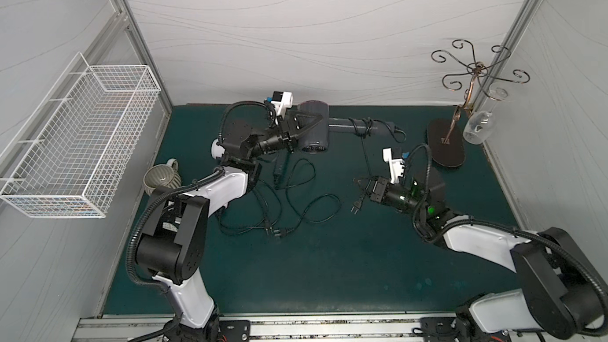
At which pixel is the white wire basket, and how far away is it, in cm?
(71, 157), 69.7 cm
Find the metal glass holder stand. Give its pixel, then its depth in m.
(474, 71), 0.898 m
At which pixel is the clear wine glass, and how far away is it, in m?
(479, 125), 0.870 m
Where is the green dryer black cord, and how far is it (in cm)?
(340, 201), 96.9 cm
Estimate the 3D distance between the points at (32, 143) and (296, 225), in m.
0.633
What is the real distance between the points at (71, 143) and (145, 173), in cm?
26.1
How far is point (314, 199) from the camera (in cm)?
98.5
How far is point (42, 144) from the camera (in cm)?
63.8
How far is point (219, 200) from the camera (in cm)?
59.7
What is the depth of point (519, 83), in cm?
85.4
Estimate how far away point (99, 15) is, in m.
0.867
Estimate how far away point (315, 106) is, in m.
0.766
